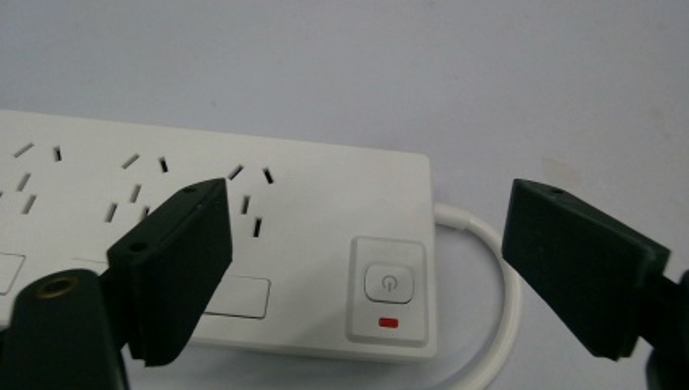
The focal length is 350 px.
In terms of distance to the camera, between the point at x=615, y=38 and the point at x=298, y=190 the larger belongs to the point at x=615, y=38.
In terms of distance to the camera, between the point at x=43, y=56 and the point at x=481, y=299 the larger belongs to the point at x=43, y=56.
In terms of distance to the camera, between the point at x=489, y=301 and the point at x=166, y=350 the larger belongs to the point at x=489, y=301.
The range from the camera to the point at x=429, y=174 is 15.4 cm.
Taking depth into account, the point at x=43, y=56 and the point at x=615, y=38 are 36.3 cm apart.
